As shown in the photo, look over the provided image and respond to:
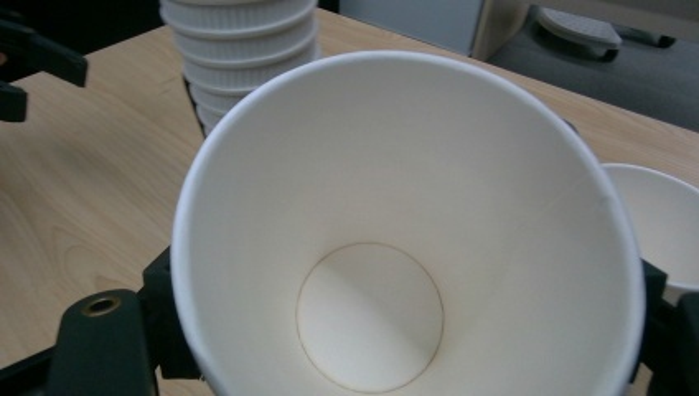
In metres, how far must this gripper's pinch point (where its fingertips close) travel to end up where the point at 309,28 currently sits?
0.12

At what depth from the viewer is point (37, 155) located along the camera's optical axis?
350mm

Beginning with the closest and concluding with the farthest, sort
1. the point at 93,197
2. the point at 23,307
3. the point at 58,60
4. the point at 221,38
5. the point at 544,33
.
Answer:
1. the point at 221,38
2. the point at 23,307
3. the point at 58,60
4. the point at 93,197
5. the point at 544,33

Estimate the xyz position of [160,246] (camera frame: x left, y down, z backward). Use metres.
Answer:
(0.146, 0.038, -0.278)

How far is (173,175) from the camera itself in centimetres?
33.0

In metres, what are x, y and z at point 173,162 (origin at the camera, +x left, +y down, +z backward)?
(0.168, -0.034, -0.343)

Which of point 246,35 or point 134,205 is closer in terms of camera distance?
point 246,35

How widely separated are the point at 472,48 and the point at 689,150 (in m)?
1.31

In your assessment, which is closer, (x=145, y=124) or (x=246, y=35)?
(x=246, y=35)

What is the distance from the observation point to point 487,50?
62.96 inches

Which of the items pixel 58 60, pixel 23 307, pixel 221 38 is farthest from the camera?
pixel 58 60

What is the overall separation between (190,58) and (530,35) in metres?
2.11

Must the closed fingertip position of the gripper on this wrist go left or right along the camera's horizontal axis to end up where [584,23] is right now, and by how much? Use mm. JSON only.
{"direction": "right", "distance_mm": 1098}

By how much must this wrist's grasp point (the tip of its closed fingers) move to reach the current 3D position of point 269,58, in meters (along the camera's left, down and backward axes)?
(0.047, -0.074, -0.060)

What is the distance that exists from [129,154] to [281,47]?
25.7 centimetres

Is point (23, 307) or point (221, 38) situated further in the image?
point (23, 307)

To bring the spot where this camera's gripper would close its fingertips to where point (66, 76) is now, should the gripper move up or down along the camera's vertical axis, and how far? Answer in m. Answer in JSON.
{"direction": "up", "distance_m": 0.104}

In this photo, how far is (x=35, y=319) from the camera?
0.24 m

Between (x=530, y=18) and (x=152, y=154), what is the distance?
2228 millimetres

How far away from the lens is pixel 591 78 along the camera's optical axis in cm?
157.3

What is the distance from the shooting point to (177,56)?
1.576 feet

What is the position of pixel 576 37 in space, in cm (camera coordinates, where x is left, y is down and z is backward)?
(-104.9, -74.0, -163.7)

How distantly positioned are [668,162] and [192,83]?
418mm

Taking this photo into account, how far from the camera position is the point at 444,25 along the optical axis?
1.51 metres

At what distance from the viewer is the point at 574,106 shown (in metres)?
0.40

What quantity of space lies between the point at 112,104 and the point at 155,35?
0.588 ft

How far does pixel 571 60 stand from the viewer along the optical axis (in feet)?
5.52
